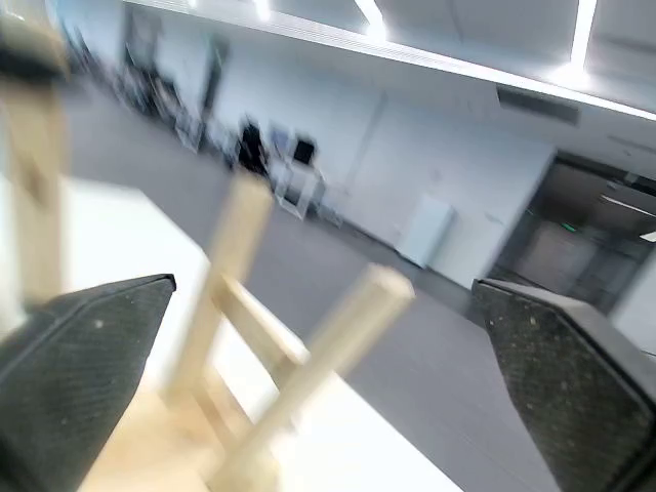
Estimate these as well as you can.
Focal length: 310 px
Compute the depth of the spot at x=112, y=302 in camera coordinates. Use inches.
It's roughly 3 in from the lens.

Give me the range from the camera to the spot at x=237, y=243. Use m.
About 0.25 m from the camera.

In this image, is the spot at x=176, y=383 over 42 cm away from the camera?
no

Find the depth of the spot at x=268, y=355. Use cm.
23 cm from the camera.

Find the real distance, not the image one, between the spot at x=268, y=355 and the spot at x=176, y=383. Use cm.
About 10 cm.

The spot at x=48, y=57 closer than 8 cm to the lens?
no

